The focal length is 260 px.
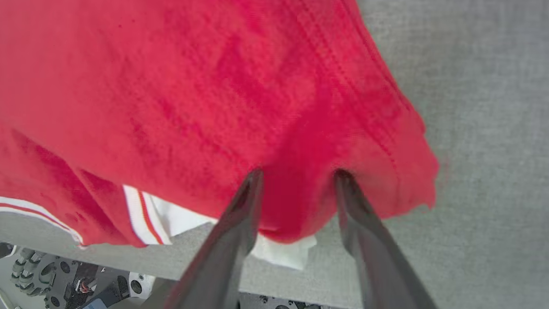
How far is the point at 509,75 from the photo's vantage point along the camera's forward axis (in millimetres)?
91

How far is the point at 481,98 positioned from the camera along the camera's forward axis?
0.313ft

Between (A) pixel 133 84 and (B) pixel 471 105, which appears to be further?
(A) pixel 133 84

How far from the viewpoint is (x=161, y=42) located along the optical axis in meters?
0.118

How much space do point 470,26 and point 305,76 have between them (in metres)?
0.066

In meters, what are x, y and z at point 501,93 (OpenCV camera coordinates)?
(0.090, -0.025, 0.093)

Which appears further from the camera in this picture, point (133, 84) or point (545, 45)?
point (133, 84)

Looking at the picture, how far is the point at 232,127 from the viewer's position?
12.2 cm

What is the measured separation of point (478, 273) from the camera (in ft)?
0.401

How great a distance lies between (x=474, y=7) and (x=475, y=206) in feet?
0.284

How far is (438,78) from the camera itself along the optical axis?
98 mm

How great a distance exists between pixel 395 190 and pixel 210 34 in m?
0.108

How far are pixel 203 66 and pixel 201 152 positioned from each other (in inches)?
1.53

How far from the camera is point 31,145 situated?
0.154 metres

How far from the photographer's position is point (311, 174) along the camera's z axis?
0.118 meters

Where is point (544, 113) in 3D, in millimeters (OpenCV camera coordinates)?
(109, -17, 91)

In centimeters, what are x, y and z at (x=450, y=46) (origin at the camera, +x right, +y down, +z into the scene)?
(6.9, -4.3, 9.4)

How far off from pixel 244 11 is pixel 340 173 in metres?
0.077

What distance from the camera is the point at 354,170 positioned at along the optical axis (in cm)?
11.2

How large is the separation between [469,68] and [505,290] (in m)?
0.121
